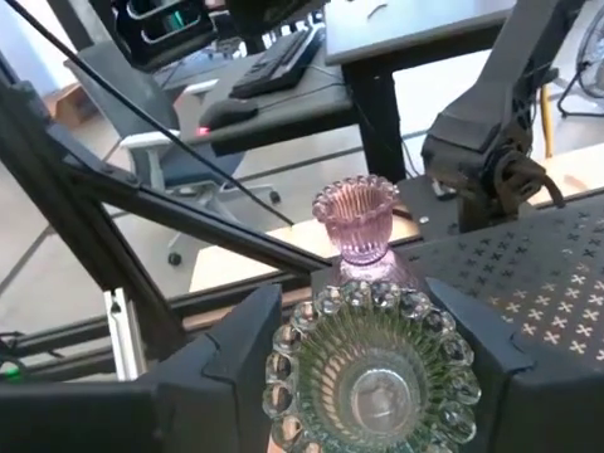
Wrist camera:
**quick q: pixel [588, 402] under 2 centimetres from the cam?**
no

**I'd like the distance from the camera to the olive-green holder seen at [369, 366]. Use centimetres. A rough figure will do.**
8 centimetres

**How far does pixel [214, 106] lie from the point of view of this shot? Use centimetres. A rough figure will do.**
80 centimetres

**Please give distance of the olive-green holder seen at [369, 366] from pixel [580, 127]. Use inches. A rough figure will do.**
100 inches

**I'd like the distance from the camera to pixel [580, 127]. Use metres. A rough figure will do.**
2.08 metres

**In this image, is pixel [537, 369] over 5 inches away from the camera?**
no

